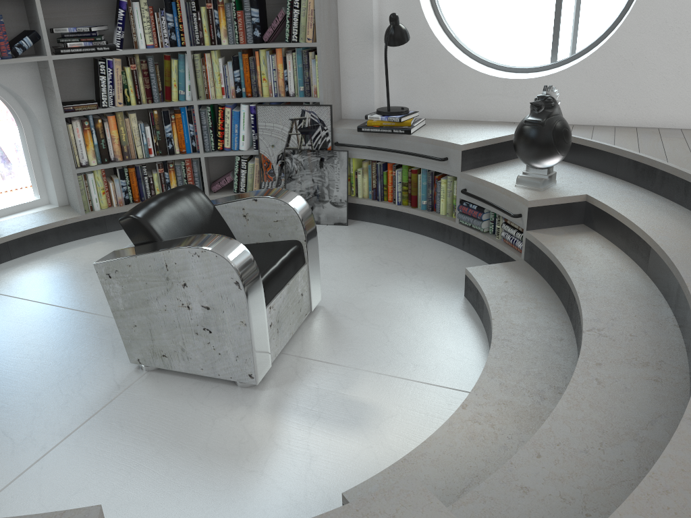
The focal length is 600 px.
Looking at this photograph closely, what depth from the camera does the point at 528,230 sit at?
3264 millimetres

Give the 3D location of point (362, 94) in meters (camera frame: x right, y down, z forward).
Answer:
(0.13, -1.11, 4.52)

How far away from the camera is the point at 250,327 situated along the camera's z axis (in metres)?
2.46

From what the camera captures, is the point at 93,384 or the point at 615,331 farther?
the point at 93,384

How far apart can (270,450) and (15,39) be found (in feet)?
10.7

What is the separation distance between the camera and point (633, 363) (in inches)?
81.7

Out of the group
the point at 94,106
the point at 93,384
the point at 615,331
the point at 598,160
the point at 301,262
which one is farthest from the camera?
the point at 94,106

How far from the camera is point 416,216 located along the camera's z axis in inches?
165

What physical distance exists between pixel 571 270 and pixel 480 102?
1.93 m

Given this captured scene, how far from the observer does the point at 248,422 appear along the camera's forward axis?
239 cm

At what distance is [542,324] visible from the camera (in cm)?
267

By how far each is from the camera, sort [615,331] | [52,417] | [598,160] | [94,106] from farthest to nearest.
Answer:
1. [94,106]
2. [598,160]
3. [52,417]
4. [615,331]

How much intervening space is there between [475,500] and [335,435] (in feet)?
2.80

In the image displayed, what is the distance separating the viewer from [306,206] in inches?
121

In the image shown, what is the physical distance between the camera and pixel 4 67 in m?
4.07

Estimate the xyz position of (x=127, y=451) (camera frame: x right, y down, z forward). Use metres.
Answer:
(-0.83, 0.80, 2.26)

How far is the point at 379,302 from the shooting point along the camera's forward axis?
329cm

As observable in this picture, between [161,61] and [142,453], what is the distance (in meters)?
3.19

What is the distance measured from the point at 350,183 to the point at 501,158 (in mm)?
1133

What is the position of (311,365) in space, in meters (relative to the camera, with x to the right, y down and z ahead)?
(-0.16, 0.57, 2.75)

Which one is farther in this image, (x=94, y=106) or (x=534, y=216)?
(x=94, y=106)

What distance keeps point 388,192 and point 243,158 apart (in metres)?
1.16
